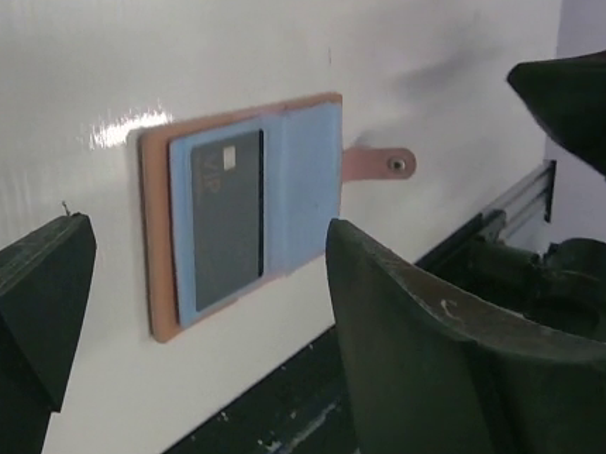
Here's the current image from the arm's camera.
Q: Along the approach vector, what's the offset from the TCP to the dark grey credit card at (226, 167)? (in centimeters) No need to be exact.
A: Estimated 9 cm.
